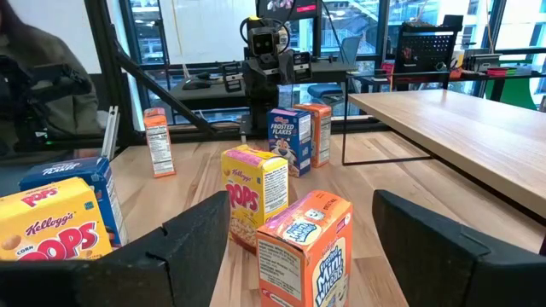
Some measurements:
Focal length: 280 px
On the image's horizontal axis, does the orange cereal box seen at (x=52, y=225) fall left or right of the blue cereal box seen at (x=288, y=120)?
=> Left.
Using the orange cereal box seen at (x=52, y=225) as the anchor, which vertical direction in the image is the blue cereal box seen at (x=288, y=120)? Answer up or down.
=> Up.
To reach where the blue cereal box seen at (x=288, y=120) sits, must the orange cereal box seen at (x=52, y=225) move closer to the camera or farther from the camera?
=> Farther.
